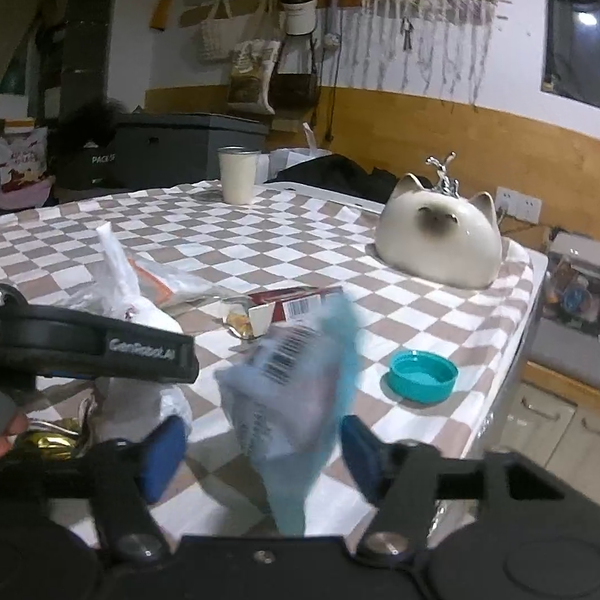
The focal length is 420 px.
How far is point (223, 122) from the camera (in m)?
1.570
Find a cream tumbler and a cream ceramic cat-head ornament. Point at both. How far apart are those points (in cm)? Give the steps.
Cream tumbler: pixel (237, 175), depth ≈ 76.1 cm
Cream ceramic cat-head ornament: pixel (441, 242), depth ≈ 48.1 cm
Offset across the image ≈ 32.2 cm
Depth offset = 76.1 - 48.1 = 28.0 cm
Straight-line distance = √(offset across the image² + depth offset²) = √(32.2² + 28.0²) = 42.7 cm
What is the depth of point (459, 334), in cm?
36.9
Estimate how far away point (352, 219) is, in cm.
71.3
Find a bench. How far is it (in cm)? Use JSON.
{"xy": [167, 222], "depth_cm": 64.1}
